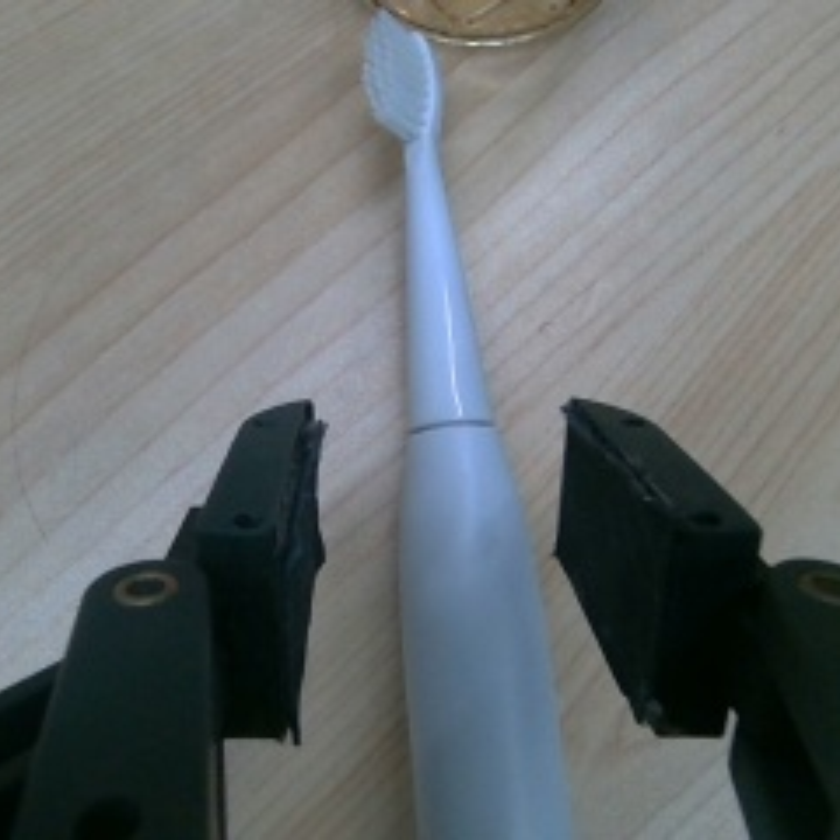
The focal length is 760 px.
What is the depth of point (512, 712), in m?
0.119
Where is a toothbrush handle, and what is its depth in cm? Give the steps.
Position in the image: (481, 694)
Opposite edges: (405, 641), (544, 628)
Size in the image = √((544 − 405)² + (641 − 628)²) = 140 px
True size ≈ 2.3 cm
Distance from the camera = focal length × true size / size in the image = 760 × 2.3 / 140 = 12.5 cm
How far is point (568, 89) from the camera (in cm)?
16.4
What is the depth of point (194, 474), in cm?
14.7
